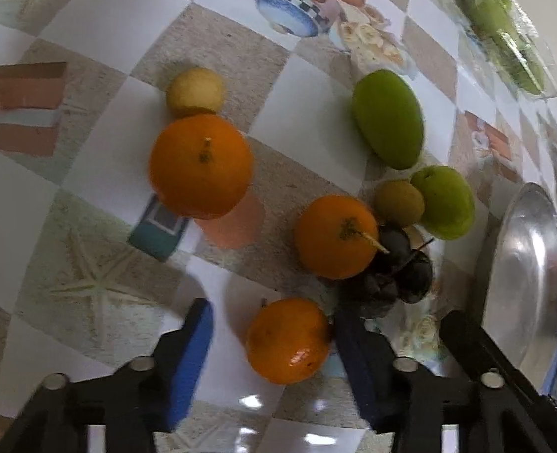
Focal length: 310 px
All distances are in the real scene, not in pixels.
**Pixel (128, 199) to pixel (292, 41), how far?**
Approximately 12.6 centimeters

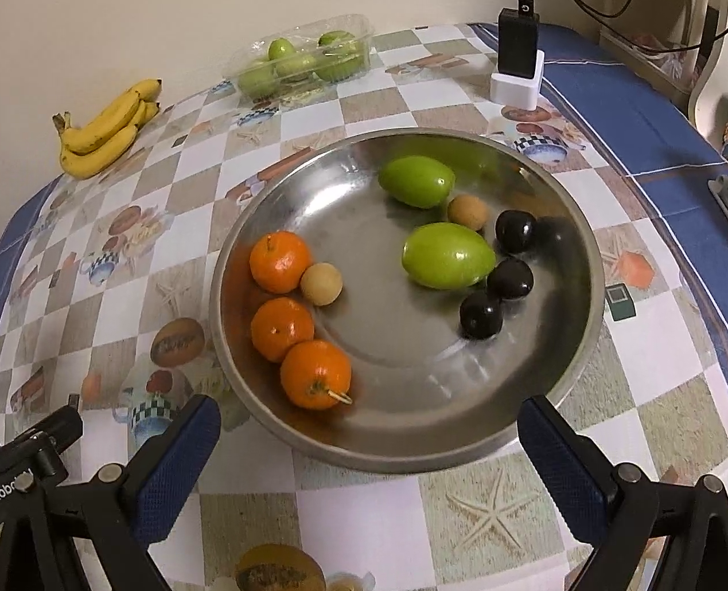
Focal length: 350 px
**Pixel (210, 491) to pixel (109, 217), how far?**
Approximately 34.7 centimeters

